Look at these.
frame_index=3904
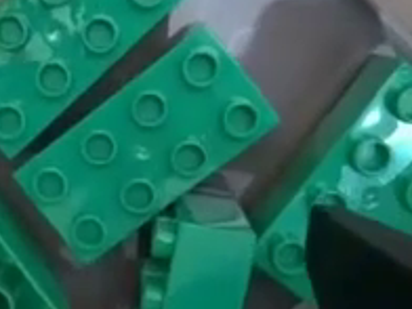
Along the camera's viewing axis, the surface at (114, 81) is 7.3 inches out.
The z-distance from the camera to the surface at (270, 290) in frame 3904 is 8.3 inches.
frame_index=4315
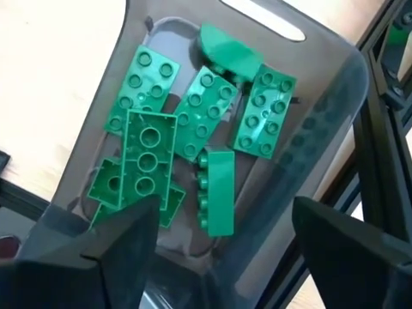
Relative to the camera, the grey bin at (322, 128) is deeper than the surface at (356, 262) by 5.6 inches.
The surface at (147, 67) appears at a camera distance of 7.4 inches.
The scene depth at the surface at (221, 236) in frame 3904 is 6.6 inches.
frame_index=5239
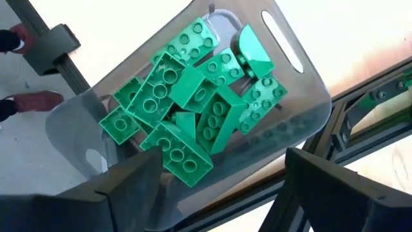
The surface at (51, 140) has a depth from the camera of 6.2 inches.
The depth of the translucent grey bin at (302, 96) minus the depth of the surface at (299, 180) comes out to 5.4 inches.
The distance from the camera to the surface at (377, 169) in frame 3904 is 7.1 inches.
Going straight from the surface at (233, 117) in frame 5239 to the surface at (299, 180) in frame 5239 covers 4.1 inches.
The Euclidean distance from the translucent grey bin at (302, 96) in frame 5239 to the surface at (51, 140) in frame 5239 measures 9.5 inches.
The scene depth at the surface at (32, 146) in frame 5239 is 42.3 inches.
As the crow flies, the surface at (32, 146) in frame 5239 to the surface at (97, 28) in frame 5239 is 47.3 inches.
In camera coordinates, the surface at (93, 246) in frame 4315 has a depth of 2.5 inches.
